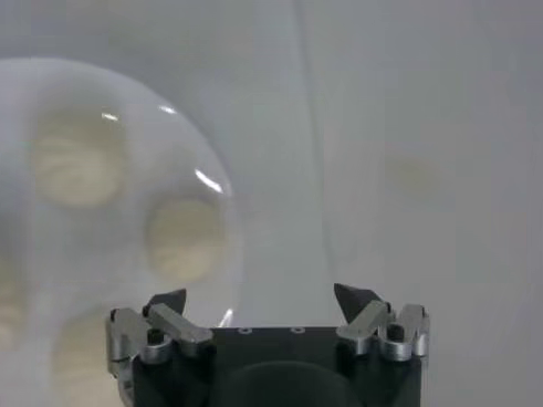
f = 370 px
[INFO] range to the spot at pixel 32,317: 0.266 m.
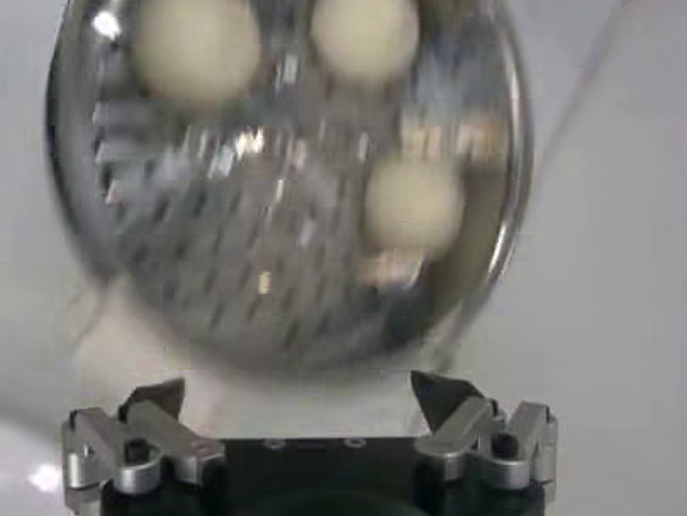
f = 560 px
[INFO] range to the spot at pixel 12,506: 0.403 m.
